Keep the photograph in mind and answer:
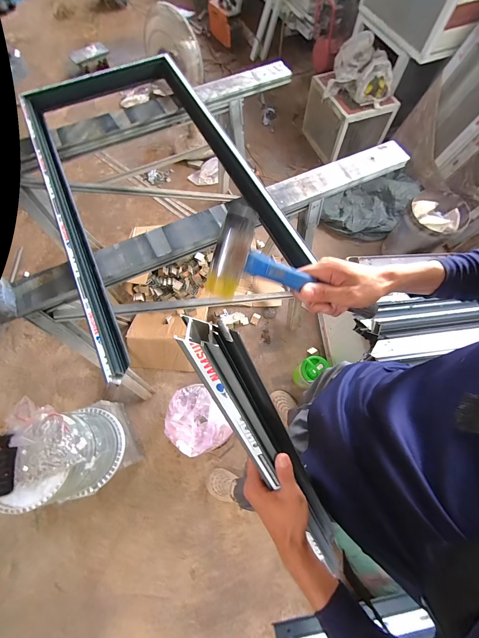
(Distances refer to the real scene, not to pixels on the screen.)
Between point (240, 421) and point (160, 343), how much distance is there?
117.1 centimetres

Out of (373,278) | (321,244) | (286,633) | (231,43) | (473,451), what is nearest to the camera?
(473,451)

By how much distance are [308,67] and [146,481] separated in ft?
9.355

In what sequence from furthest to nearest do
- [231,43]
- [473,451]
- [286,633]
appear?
[231,43] → [286,633] → [473,451]

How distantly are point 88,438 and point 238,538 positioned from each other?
85.1 centimetres

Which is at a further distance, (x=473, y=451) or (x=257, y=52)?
(x=257, y=52)

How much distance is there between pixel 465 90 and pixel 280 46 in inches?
54.51

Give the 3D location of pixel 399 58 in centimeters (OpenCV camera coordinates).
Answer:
(83.3, -135.9, 133.9)

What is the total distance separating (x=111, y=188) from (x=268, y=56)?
6.678 feet

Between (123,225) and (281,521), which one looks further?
(123,225)

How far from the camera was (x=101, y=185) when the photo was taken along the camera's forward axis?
105.5 centimetres

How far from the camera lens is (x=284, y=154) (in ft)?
6.039

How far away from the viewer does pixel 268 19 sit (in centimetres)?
182.2

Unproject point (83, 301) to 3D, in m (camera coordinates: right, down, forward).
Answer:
(-0.382, -0.044, 0.629)

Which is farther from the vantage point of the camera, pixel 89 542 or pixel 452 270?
pixel 89 542

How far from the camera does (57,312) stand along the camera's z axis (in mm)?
764

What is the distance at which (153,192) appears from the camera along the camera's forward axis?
3.637 ft

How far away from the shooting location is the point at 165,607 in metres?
1.082

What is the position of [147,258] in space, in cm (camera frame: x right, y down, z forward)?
(-27.0, -17.6, 74.9)

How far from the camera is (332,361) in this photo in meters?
1.307

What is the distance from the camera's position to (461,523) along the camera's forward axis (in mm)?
181

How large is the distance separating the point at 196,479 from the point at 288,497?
110.2 centimetres

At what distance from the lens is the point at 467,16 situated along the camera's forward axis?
1.132m
